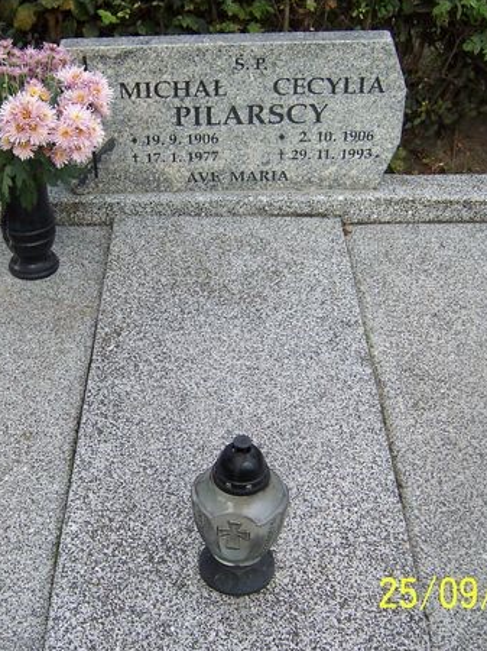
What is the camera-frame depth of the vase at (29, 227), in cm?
223.2
